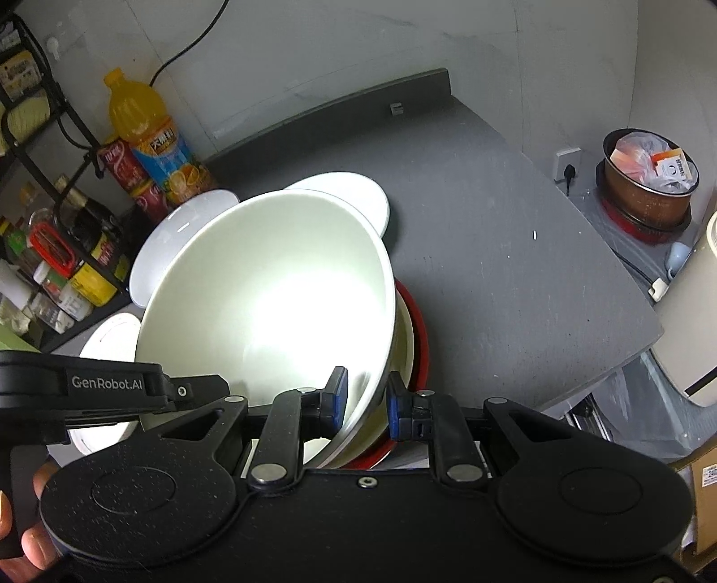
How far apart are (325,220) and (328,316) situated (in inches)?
2.04

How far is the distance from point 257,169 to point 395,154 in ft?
0.755

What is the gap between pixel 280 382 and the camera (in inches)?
7.01

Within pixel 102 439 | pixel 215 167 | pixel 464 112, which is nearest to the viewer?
pixel 102 439

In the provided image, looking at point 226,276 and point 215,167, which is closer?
point 226,276

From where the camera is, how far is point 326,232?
159mm

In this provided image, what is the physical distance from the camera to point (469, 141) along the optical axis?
0.384 meters

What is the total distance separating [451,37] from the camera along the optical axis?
39.4 cm

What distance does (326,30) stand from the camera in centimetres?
36.2

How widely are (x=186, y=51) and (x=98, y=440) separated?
535mm

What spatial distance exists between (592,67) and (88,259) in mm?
944

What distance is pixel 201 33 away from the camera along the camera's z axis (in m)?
0.315

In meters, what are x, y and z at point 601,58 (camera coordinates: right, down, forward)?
(0.487, -0.493, 0.416)

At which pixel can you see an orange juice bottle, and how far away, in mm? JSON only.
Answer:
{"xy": [147, 135], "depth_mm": 349}

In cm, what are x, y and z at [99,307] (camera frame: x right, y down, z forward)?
(-42.9, 1.6, 41.6)

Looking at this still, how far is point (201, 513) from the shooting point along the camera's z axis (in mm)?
42

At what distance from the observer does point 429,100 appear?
0.467 metres
